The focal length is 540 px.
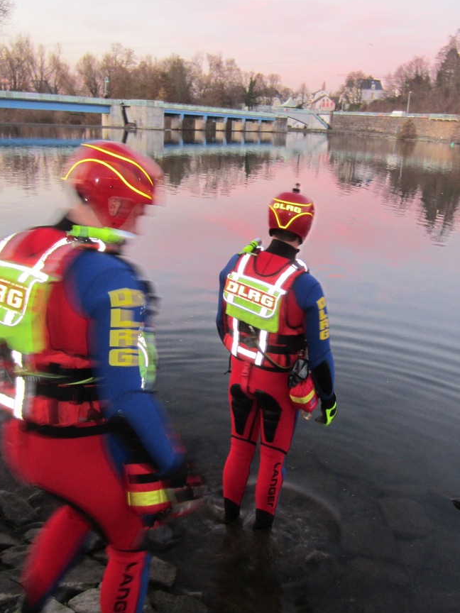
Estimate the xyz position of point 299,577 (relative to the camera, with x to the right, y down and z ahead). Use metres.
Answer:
(0.49, 1.89, 3.82)

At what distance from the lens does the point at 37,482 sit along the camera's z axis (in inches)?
90.7

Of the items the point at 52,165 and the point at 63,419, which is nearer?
the point at 63,419

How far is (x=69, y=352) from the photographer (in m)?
2.12

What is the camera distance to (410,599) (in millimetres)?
3693

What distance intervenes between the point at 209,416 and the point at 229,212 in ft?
43.6

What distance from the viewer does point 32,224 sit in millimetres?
14931

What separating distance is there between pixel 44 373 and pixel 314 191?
24112 mm

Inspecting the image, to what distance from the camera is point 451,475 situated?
16.9ft

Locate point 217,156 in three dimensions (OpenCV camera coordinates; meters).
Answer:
(-0.98, -12.22, 44.23)

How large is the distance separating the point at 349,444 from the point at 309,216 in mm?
2976

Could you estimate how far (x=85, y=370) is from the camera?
2137 millimetres

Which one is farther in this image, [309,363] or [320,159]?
[320,159]

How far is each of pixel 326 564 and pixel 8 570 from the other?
2.13 metres

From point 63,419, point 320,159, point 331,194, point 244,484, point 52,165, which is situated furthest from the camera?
point 320,159

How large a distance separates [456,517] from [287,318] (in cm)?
258

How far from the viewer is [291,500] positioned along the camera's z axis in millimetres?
4656

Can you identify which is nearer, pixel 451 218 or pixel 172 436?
pixel 172 436

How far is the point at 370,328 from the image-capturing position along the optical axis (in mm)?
8659

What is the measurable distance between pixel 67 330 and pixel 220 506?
2937 millimetres

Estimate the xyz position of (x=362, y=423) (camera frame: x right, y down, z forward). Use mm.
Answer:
(1471, 1302, 5986)

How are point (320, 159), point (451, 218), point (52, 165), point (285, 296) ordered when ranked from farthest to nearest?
point (320, 159) > point (52, 165) > point (451, 218) > point (285, 296)

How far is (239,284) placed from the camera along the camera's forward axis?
11.9ft
